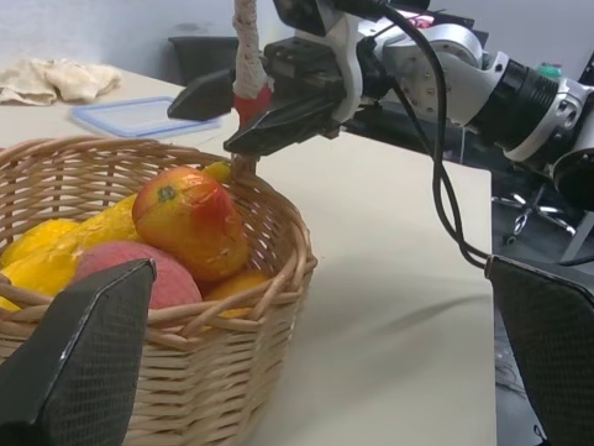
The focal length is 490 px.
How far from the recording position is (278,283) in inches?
8.92

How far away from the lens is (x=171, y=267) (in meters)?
0.221

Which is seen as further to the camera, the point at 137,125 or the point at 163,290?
the point at 137,125

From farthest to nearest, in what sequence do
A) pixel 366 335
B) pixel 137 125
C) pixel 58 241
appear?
1. pixel 137 125
2. pixel 366 335
3. pixel 58 241

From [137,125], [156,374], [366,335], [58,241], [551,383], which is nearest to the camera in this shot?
[551,383]

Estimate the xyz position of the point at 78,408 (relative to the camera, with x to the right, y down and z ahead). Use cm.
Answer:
(-2.9, 2.5, 6.2)

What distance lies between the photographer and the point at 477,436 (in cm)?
31.0

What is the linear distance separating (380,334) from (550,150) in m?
0.185

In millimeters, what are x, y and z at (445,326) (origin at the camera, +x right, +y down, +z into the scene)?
(121, 86, 409)

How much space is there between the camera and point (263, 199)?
0.304 metres

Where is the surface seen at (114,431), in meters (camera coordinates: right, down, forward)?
(-0.029, 0.033, 0.073)

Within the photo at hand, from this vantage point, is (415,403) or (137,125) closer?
(415,403)

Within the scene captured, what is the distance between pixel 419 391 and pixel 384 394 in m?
0.028

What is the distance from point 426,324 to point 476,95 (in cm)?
18.3

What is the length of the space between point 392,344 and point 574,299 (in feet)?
1.018

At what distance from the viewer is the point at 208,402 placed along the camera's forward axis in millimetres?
221

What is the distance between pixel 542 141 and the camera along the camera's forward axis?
0.367 metres

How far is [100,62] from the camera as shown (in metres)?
1.107

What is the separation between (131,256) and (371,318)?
23.8 cm

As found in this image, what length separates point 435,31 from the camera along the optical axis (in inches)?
13.72

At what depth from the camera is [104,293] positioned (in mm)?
76

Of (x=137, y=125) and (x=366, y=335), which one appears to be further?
(x=137, y=125)
